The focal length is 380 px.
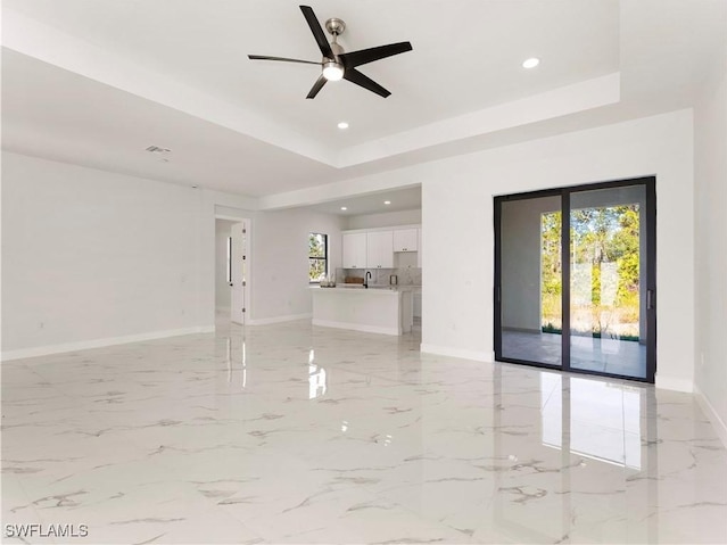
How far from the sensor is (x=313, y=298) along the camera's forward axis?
8814 millimetres

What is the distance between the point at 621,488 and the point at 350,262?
8.83 m

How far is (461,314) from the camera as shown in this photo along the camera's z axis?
538 centimetres

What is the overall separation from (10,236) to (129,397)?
11.3ft

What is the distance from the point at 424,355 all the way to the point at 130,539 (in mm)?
4279

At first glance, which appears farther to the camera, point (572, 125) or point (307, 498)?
point (572, 125)

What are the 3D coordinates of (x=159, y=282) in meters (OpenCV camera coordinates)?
(-3.70, 0.19, 6.92)

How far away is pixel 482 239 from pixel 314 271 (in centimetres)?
597

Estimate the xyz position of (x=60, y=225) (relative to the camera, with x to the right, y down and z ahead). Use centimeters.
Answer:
(-453, -70, 571)

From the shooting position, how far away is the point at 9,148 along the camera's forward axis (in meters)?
5.06

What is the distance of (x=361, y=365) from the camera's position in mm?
4957

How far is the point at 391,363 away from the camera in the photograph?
16.6 ft

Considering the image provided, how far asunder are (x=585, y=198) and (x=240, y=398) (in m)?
4.43

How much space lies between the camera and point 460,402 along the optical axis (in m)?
3.53

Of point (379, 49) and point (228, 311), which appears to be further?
point (228, 311)

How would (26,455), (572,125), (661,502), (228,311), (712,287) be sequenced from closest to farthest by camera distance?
1. (661,502)
2. (26,455)
3. (712,287)
4. (572,125)
5. (228,311)

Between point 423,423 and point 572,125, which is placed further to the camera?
point 572,125

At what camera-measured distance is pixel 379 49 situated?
2.68 meters

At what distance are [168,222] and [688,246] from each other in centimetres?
758

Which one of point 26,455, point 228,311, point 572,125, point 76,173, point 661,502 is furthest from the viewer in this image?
point 228,311

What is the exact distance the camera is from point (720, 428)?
2.77 m

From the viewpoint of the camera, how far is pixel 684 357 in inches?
150

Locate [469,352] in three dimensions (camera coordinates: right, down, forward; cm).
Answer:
(147, 111, 528)
